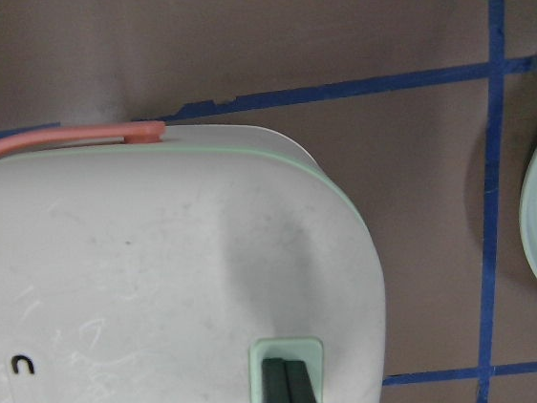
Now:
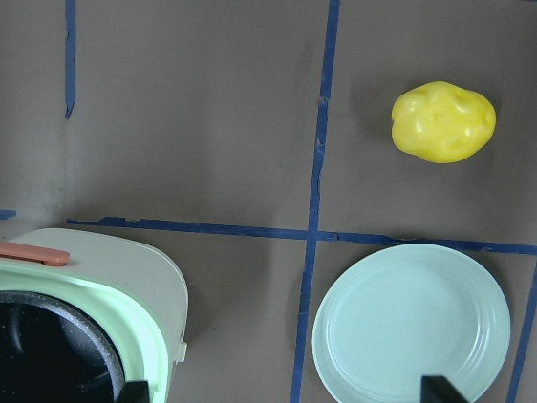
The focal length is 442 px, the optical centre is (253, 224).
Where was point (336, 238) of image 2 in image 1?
[535, 64]
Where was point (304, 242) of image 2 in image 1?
[484, 81]
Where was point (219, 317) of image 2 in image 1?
[368, 220]
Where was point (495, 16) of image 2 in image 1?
out of view
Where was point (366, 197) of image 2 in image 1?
out of view
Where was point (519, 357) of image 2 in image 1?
out of view
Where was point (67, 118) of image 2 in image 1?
out of view
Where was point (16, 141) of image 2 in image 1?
[38, 16]
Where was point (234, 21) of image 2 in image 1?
out of view
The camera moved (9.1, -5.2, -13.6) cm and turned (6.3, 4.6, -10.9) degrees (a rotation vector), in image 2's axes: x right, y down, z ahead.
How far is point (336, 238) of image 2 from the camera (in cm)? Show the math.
Same point in image 1: (535, 64)
Lens distortion: small
With the camera's turn undone = (535, 64) rotated by (-6.3, -4.6, 10.9) degrees = (500, 171)
Parallax in x = 500 - 336 = 164 px
Pixels from centre = 500 - 253 = 247 px
Depth = (focal length × move right - pixels from centre × move ahead) / parallax = (442 × 9.1 - 247 × (-13.6)) / 164 = (4022.2 - (-3359.2)) / 164 = 7381.4 / 164 = 45.0 cm
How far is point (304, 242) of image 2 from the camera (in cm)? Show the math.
Same point in image 1: (484, 81)
Lens distortion: small
With the camera's turn undone = (484, 81) rotated by (-6.3, -4.6, 10.9) degrees = (453, 177)
Parallax in x = 453 - 304 = 149 px
Pixels from centre = 453 - 253 = 200 px
Depth = (focal length × move right - pixels from centre × move ahead) / parallax = (442 × 9.1 - 200 × (-13.6)) / 149 = (4022.2 - (-2720)) / 149 = 6742.2 / 149 = 45.2 cm
